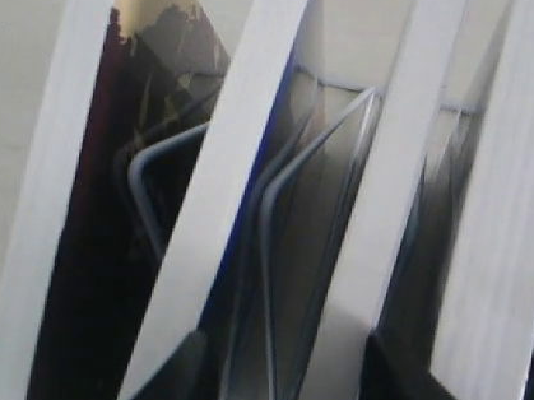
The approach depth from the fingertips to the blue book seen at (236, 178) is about three centimetres.
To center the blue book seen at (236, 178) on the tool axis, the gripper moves one centimetre left and three centimetres up.
